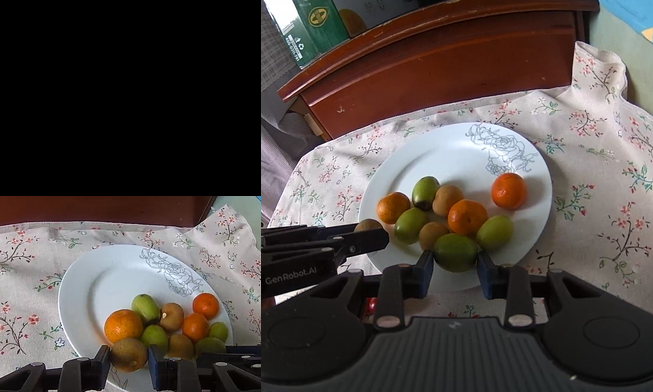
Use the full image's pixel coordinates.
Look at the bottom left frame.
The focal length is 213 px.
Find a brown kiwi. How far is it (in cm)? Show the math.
Location: (129, 354)
Edge pixels: (128, 338), (130, 372)
Span in the image = √((130 - 128)² + (372 - 338)²) = 34 px
Actual span ≈ 2.6 cm
Depth = focal length × actual span / span in the image = 213 × 2.6 / 34 = 16.3 cm
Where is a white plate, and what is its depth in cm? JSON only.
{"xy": [85, 290], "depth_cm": 21.8}
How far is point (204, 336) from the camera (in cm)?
20.3
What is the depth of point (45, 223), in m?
0.257
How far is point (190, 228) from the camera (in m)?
0.387
